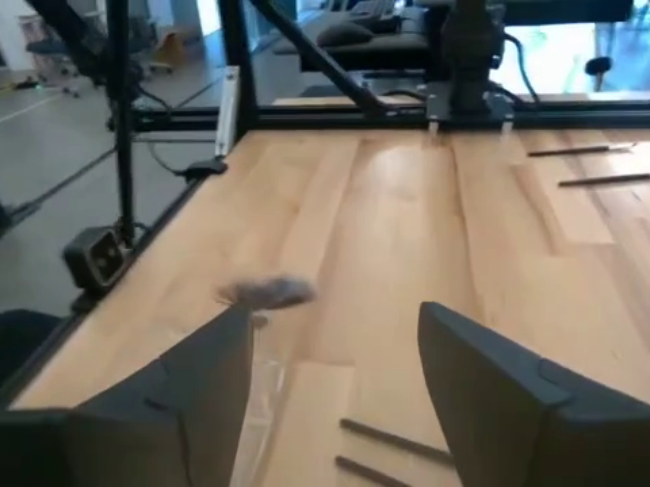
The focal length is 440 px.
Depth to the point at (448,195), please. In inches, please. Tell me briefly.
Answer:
20.6 in.
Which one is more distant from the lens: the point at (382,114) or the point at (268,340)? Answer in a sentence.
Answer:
The point at (382,114) sits farther back.
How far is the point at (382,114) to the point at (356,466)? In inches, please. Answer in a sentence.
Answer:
I'd say 22.6 in.
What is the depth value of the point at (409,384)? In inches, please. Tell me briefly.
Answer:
Approximately 12.1 in.
